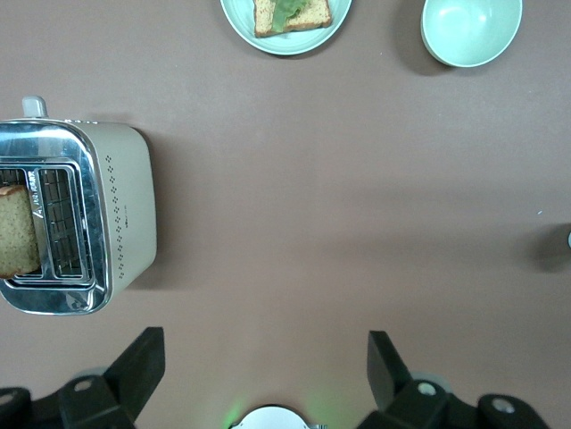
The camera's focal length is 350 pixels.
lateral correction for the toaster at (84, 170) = left
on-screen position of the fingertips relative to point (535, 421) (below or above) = above
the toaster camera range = 414 millimetres
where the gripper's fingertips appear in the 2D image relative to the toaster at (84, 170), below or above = below
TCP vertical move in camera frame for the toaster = up
